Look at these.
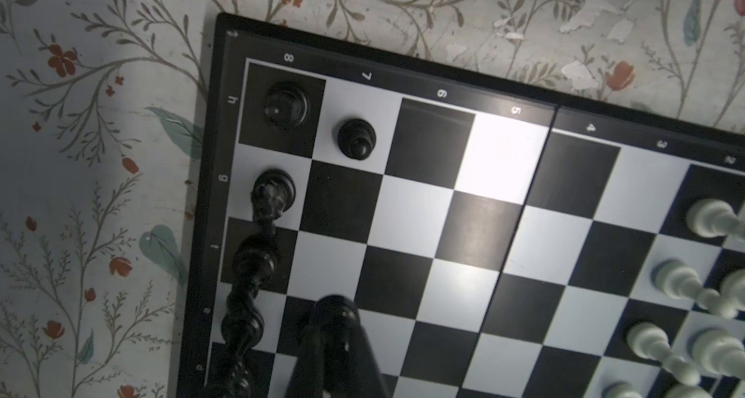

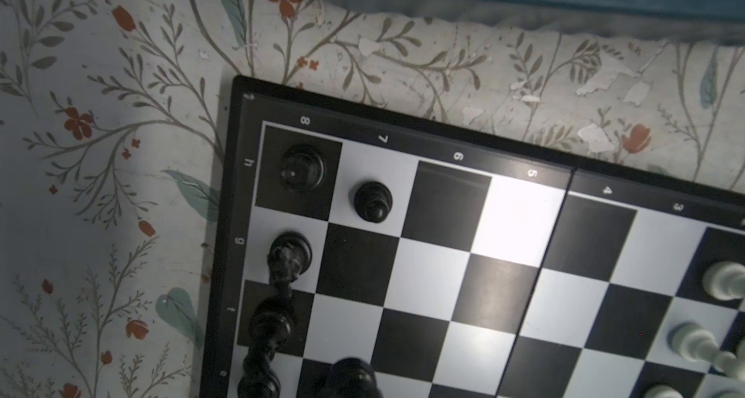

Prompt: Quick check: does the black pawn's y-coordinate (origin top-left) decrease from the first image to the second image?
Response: no

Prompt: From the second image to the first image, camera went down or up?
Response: down

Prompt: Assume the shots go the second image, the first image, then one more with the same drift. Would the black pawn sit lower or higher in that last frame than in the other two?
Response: higher

